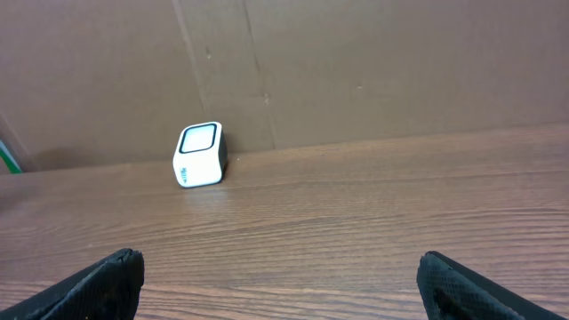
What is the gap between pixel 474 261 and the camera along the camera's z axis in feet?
0.983

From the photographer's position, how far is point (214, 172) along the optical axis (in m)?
0.551

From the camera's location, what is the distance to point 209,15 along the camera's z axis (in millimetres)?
564

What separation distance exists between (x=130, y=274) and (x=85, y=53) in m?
0.748

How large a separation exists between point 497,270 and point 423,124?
360 millimetres

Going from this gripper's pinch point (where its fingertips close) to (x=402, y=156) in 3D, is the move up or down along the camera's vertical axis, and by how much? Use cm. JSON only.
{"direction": "up", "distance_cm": 3.8}

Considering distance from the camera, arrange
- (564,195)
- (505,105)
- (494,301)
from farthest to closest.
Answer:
1. (505,105)
2. (564,195)
3. (494,301)

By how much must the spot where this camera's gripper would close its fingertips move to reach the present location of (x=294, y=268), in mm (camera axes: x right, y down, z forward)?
(15, 93, 241)

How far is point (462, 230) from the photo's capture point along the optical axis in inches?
13.40

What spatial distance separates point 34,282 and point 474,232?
57.7 centimetres

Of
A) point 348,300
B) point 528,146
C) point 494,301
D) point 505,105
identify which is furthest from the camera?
point 505,105

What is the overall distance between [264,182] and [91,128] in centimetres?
53.2

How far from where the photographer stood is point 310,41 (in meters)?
0.553

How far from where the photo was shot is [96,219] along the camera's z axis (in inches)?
20.64

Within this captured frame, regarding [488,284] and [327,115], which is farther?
[327,115]

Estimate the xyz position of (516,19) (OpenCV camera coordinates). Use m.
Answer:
(0.393, -0.234, 0.479)

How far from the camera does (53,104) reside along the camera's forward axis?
29.05 inches

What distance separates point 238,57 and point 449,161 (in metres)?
0.441

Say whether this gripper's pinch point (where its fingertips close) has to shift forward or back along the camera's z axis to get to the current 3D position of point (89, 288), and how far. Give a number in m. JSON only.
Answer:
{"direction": "back", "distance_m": 0.025}

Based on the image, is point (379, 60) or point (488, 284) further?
point (379, 60)

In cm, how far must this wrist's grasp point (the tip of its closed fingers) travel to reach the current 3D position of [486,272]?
29.1

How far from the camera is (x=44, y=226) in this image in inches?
20.93

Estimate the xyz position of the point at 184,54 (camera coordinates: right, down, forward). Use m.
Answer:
(-0.207, -0.221, 0.609)

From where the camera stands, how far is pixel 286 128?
644 mm

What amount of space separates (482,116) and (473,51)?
13.0 centimetres

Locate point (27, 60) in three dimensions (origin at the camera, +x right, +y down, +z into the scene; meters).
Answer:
(-0.618, -0.238, 0.693)
